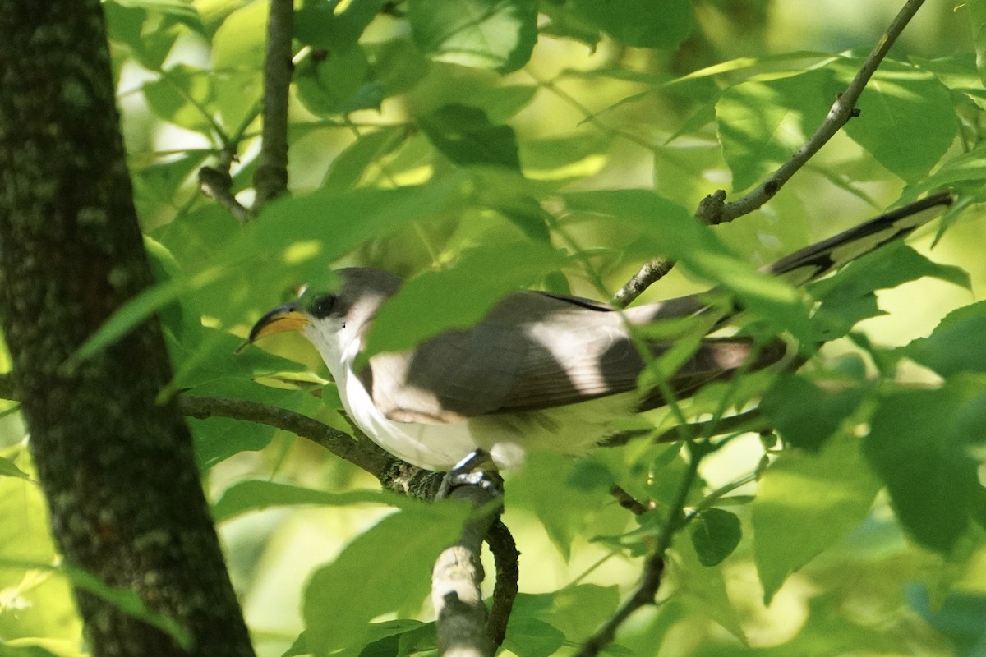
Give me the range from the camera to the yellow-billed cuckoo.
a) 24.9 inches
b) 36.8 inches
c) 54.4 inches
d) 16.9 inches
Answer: a)
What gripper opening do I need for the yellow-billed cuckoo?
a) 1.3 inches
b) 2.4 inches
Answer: b)
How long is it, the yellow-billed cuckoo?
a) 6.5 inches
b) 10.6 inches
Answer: b)
